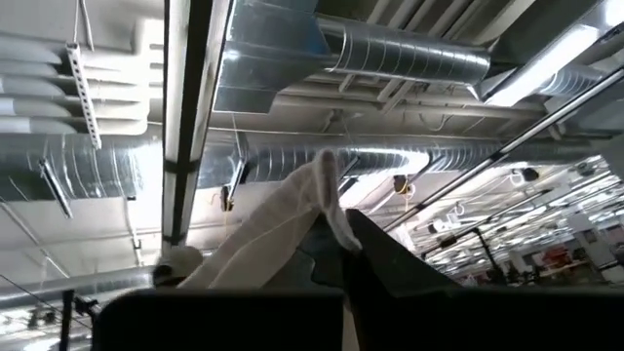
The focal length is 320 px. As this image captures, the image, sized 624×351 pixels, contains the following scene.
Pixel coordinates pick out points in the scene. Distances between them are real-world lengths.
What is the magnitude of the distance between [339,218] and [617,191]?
6434 mm

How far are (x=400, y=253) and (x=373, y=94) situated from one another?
3.777 m

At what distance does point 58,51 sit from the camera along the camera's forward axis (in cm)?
209.9

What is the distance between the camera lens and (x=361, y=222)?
0.302 ft

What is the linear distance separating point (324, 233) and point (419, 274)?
28 mm

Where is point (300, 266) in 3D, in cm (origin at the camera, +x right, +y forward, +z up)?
(-0.2, 6.5, -1.9)

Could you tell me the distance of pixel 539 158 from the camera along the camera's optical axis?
4.605 metres

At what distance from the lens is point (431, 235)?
5.575 meters

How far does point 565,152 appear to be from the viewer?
4.586m

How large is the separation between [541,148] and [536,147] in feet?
0.239

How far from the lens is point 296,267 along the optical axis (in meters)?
0.065

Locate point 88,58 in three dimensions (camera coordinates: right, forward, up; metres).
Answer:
(-1.554, 2.146, 0.808)

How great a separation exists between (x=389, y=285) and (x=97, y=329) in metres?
0.047

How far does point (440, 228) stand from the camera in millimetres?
5524

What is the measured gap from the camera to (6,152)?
93.16 inches

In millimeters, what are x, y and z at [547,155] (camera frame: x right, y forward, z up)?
(3521, 4600, 277)

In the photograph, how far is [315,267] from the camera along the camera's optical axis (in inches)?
2.54
